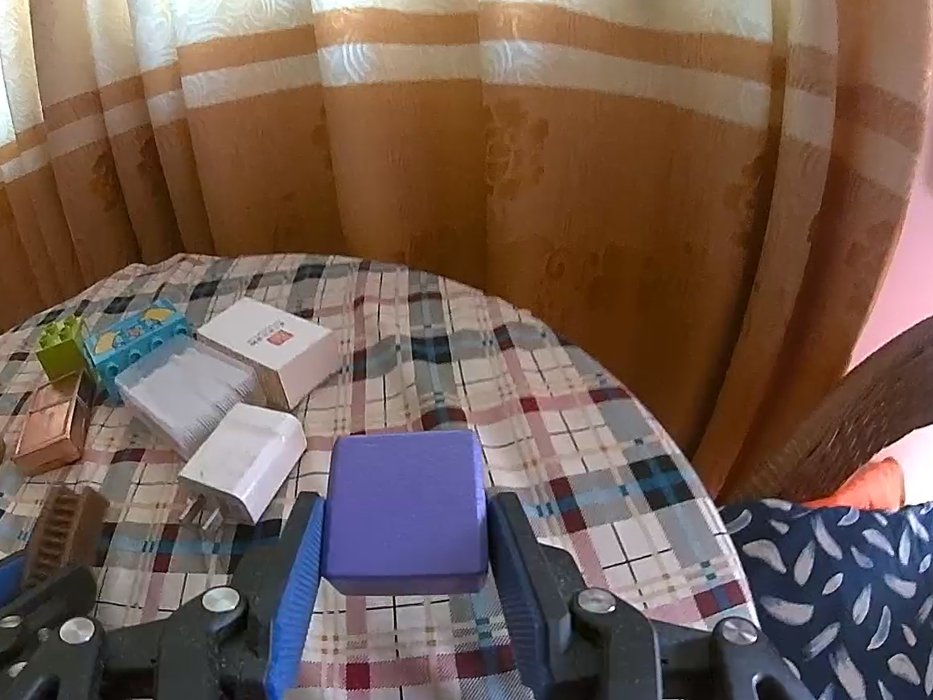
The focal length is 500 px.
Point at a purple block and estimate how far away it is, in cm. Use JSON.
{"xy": [404, 497], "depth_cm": 11.4}
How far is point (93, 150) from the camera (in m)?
0.462
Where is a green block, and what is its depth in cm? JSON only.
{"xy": [60, 356], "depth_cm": 25.6}
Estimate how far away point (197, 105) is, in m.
0.385
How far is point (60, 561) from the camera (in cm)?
14.3
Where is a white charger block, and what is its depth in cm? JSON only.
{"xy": [239, 468], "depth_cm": 18.7}
